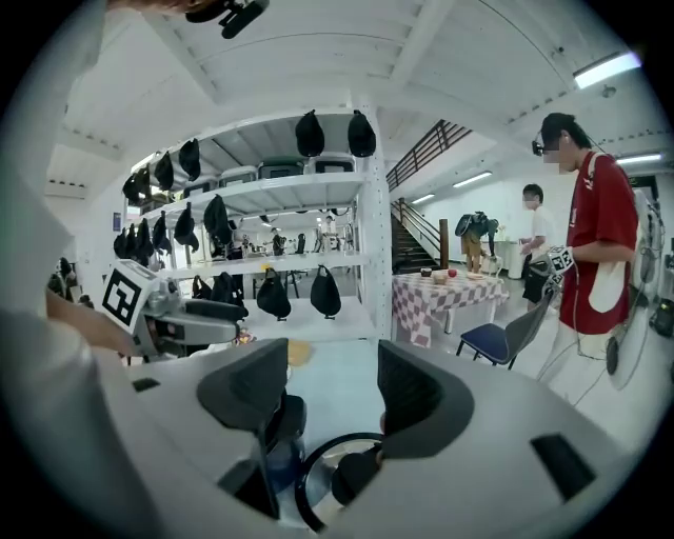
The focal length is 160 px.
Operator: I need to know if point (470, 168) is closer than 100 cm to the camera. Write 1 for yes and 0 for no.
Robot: 0
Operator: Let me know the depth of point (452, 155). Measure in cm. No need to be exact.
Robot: 259 cm
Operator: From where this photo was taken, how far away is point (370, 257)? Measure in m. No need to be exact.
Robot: 0.78 m
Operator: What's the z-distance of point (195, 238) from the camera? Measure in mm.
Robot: 688 mm
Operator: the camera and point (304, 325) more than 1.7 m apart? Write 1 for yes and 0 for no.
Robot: 0
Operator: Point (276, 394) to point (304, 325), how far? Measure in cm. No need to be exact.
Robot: 90 cm
